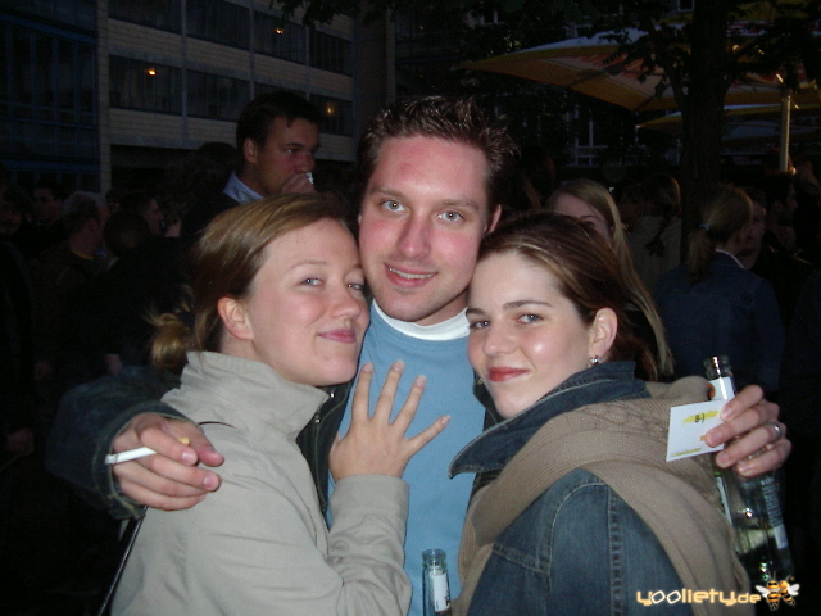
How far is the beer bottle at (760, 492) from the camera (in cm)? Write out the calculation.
Edges: (723, 355), (768, 584)
Actual size ~ 24.4 cm
Size in the image = sqrt((768 - 723)**2 + (584 - 355)**2) = 233 px
Focal length ~ 900 px
Distance from the camera = focal length * actual size / size in the image = 900 * 24.4 / 233 = 94.2 cm
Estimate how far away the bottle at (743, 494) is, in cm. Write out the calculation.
Edges: (715, 356), (772, 582)
Actual size ~ 24.3 cm
Size in the image = sqrt((772 - 715)**2 + (582 - 356)**2) = 233 px
Distance from the camera = focal length * actual size / size in the image = 900 * 24.3 / 233 = 93.9 cm
